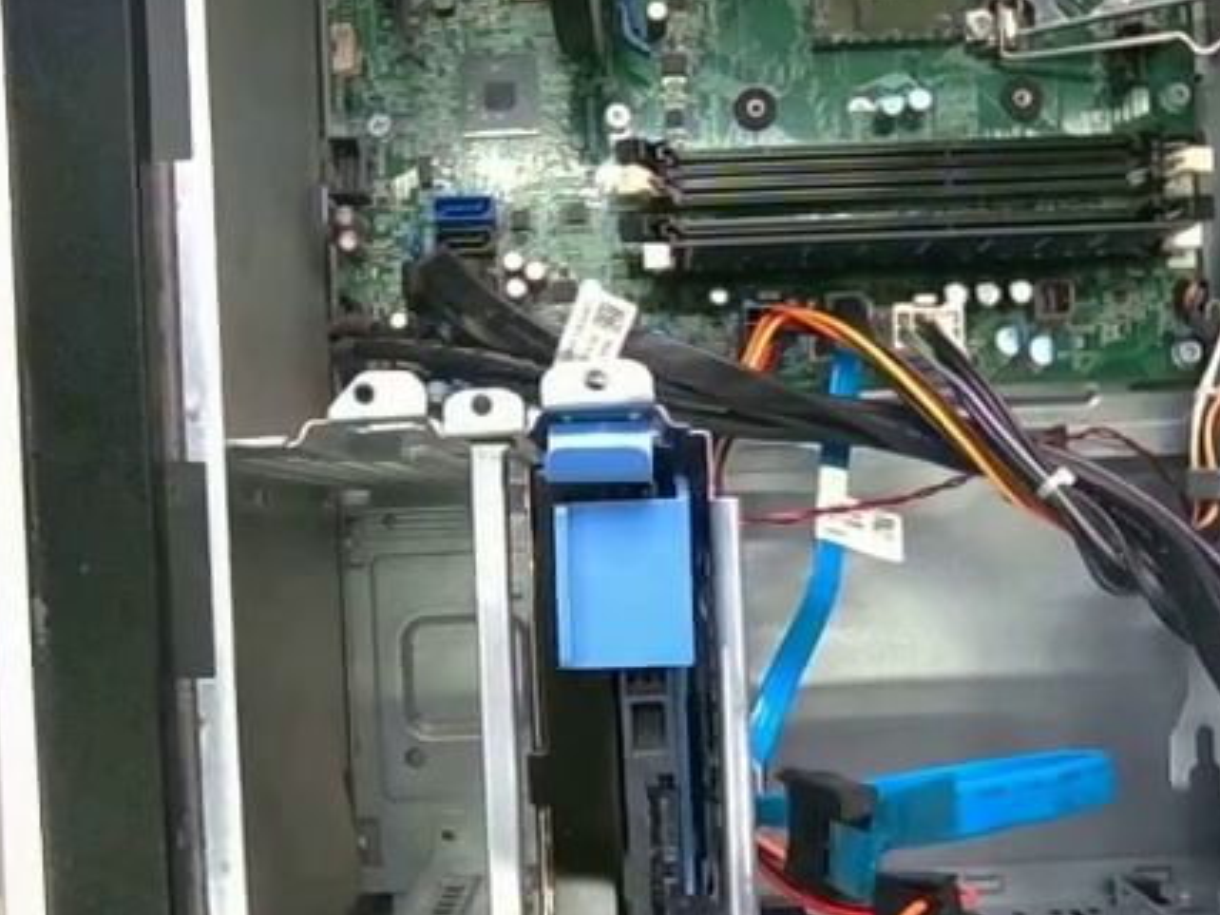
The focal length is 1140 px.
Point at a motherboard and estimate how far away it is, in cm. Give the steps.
Location: (714, 81)
Endpoints: (329, 116), (1198, 116)
Apparent size = 1198 - 329 = 869 px
Physical size ≈ 24.3 cm
Distance = focal length * physical size / apparent size = 1140 * 24.3 / 869 = 31.9 cm
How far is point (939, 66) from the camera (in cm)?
31.5
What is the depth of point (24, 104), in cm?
15.8
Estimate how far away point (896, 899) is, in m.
0.186
